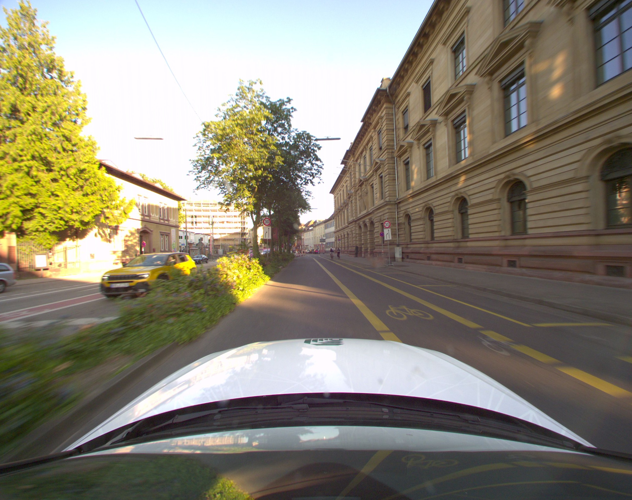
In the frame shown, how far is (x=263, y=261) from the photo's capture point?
47.1ft

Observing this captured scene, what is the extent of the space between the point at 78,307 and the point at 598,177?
1705 cm

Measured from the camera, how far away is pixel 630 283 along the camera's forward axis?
22.3 feet

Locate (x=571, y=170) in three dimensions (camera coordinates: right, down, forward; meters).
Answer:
(8.87, -2.71, 8.35)

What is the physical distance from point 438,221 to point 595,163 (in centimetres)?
862

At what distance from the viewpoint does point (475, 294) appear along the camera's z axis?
7.69 metres

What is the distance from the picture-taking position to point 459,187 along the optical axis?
14.1m

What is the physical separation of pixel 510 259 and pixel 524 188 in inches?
125

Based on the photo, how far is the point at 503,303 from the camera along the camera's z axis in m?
6.42

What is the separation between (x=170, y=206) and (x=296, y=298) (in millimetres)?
36984

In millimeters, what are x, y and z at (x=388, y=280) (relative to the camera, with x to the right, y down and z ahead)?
(3137, 1460, 10840)

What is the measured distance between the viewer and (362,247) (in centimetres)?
3566

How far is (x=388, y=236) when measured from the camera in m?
19.1

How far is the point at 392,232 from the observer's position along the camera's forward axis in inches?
901

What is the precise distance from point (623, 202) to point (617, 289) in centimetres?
296

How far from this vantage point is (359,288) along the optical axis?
880 centimetres

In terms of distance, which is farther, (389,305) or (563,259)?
(563,259)

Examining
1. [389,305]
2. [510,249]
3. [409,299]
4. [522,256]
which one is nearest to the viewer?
[389,305]

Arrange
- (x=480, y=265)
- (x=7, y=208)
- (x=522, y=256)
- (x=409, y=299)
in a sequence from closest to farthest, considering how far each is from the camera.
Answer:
(x=409, y=299) < (x=522, y=256) < (x=480, y=265) < (x=7, y=208)

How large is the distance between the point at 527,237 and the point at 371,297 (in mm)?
7931

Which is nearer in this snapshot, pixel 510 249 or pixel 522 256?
pixel 522 256

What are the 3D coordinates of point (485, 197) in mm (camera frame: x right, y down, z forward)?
(8510, -2593, 12186)

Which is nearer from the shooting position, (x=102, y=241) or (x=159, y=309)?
(x=159, y=309)
